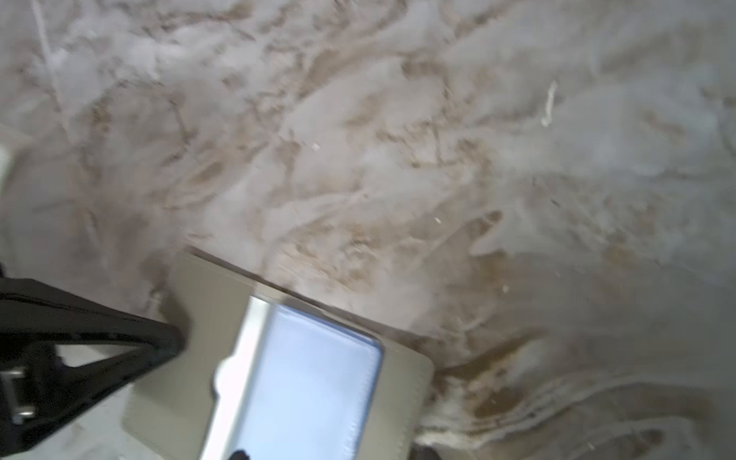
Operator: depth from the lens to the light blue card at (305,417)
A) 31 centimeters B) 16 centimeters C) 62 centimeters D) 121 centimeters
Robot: B
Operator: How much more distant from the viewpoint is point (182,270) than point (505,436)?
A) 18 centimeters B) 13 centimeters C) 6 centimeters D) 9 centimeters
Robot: C
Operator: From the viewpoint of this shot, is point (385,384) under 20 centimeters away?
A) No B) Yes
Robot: B
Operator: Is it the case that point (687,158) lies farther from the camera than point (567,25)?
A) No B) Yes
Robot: A
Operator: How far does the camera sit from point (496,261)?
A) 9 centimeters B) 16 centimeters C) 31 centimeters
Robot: B
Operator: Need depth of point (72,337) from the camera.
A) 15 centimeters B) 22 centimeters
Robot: A
